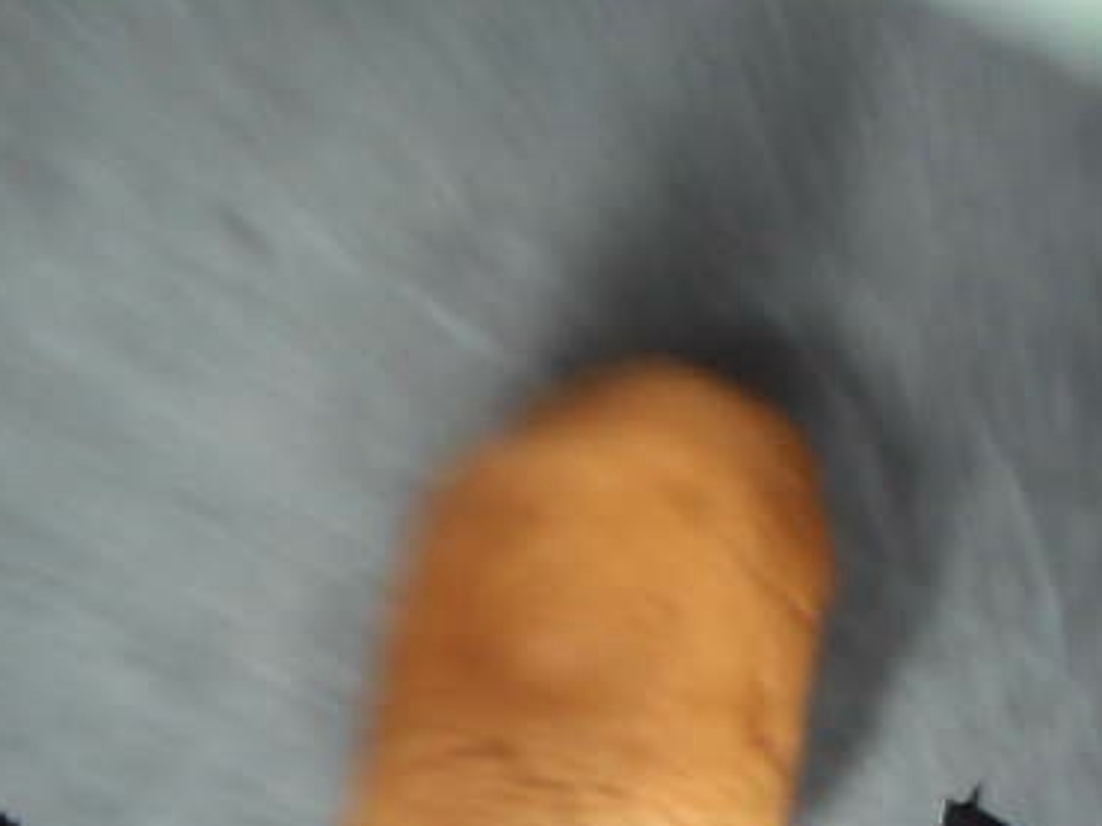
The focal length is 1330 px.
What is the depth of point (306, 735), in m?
0.19
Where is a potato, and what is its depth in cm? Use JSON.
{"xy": [570, 806], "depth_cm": 13.4}
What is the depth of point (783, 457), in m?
0.14
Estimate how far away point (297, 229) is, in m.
0.18
